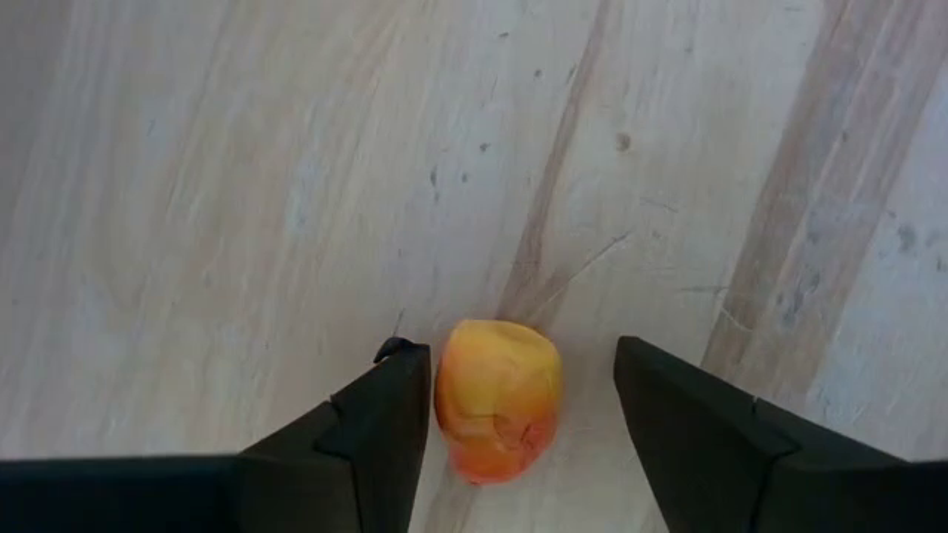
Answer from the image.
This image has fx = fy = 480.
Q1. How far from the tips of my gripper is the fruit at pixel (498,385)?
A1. 1.7 centimetres

